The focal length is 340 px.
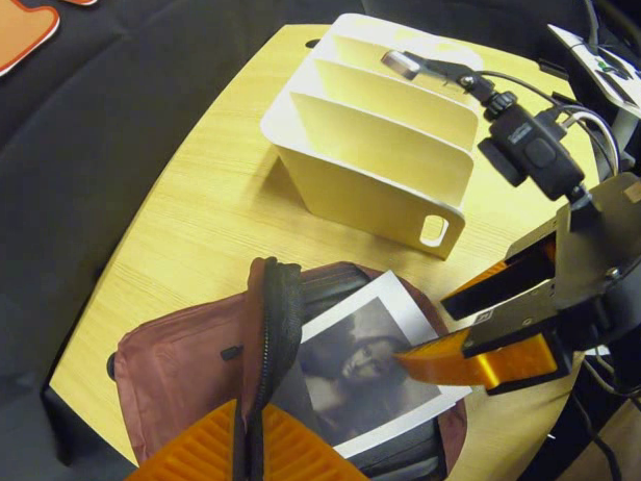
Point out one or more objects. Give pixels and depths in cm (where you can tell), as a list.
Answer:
- cream bookshelf (375, 144): 41.1 cm
- maroon schoolbag (177, 373): 31.1 cm
- wooden table (198, 206): 53.4 cm
- dark photo cover (364, 362)

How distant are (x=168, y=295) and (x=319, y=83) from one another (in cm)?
43.0

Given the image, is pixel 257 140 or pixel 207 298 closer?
pixel 207 298

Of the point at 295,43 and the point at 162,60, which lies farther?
the point at 295,43

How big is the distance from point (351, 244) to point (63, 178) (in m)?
0.405

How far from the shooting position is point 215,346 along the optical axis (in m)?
0.328

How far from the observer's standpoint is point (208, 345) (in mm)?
327

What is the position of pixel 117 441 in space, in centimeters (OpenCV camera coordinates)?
(-31.0, 37.1, 36.8)

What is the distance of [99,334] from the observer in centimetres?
44.9

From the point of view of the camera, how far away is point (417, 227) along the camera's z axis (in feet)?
1.273

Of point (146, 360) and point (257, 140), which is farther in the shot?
point (257, 140)

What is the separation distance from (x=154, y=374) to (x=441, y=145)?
440 millimetres

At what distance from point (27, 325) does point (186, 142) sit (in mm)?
486

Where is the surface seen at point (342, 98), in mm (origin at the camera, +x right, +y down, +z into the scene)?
(45, -240, 459)

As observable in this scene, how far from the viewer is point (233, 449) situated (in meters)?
0.089

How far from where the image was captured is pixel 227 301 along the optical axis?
347 millimetres

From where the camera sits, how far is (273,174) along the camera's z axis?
545mm

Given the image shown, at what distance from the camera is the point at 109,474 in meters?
0.337
